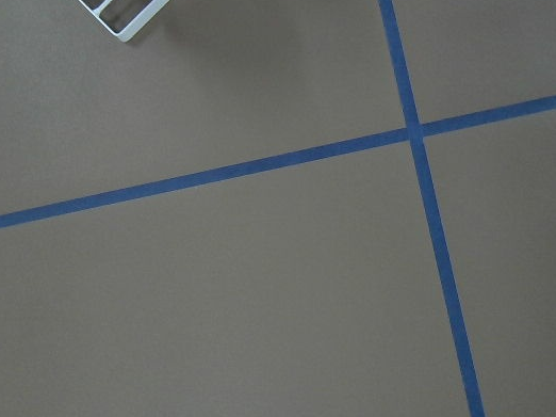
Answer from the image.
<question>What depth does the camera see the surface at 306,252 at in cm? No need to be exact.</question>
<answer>The depth is 37 cm.</answer>
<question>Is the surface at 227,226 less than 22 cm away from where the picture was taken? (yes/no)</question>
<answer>no</answer>
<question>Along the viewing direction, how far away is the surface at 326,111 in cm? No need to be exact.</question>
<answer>The depth is 37 cm.</answer>
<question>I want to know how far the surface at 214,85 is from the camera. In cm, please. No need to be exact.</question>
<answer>38 cm from the camera.</answer>
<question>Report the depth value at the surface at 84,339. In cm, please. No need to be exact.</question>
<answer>Close to 39 cm.</answer>
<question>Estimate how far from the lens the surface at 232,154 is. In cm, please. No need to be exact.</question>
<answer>Around 38 cm.</answer>
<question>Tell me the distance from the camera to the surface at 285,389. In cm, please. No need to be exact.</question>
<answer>37 cm or so.</answer>
